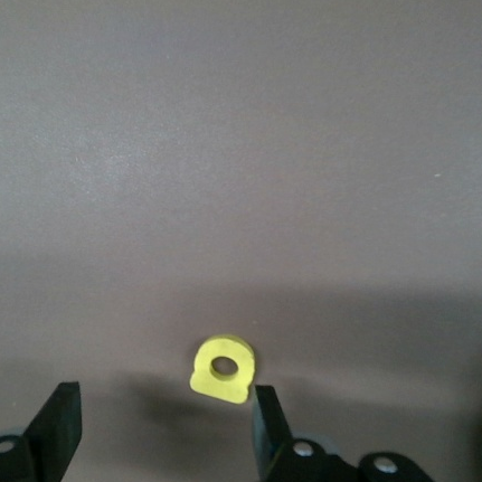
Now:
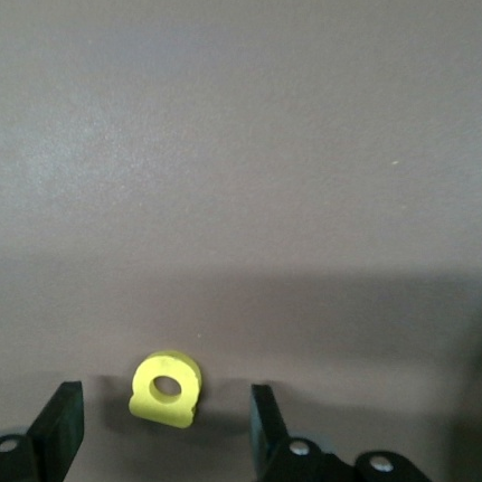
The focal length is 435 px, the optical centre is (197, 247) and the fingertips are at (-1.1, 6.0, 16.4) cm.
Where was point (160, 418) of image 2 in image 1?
[218, 394]
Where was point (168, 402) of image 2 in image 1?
[226, 380]
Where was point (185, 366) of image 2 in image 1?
[242, 348]
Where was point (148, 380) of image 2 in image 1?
[208, 360]
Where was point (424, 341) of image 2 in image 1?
[443, 349]
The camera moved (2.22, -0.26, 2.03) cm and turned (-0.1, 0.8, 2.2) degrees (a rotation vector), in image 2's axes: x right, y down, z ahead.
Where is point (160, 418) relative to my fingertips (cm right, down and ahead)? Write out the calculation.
Same point in image 1: (218, 394)
Lens distortion: small
With the camera's turn undone = (218, 394) rotated by (0.1, -0.8, -2.2) degrees = (218, 392)
Parallax in x = 218 − 160 = 58 px
Pixels from centre = 218 − 197 = 21 px
Depth = (focal length × move right − pixels from centre × move ahead) / parallax = (435 × 2.22 − 21 × 2.03) / 58 = (965.7 − 42.63) / 58 = 923.07 / 58 = 15.9 cm
Right of the camera = (x − centre x) × depth / focal length = (160 − 197) × 15.9 / 435 = -1.4 cm
Down from the camera = (y − centre y) × depth / focal length = (418 − 247) × 15.9 / 435 = 6.3 cm
From the fingertips = (right, down, depth) − fingertips = (-1.4, 6.3, 15.9) − (-1.1, 6.0, 16.4) = (-0.3, 0.3, -0.5) cm
Between the fingers? yes
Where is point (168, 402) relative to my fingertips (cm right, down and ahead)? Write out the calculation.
Same point in image 1: (226, 380)
Lens distortion: small
With the camera's turn undone = (226, 380) rotated by (0.1, -0.8, -2.2) degrees = (225, 378)
Parallax in x = 225 − 168 = 57 px
Pixels from centre = 225 − 197 = 28 px
Depth = (focal length × move right − pixels from centre × move ahead) / parallax = (435 × 2.22 − 28 × 2.03) / 57 = (965.7 − 56.84) / 57 = 908.86 / 57 = 15.9 cm
Right of the camera = (x − centre x) × depth / focal length = (168 − 197) × 15.9 / 435 = -1.1 cm
Down from the camera = (y − centre y) × depth / focal length = (402 − 247) × 15.9 / 435 = 5.7 cm
From the fingertips = (right, down, depth) − fingertips = (-1.1, 5.7, 15.9) − (-1.1, 6.0, 16.4) = (0.0, -0.3, -0.5) cm
Between the fingers? yes
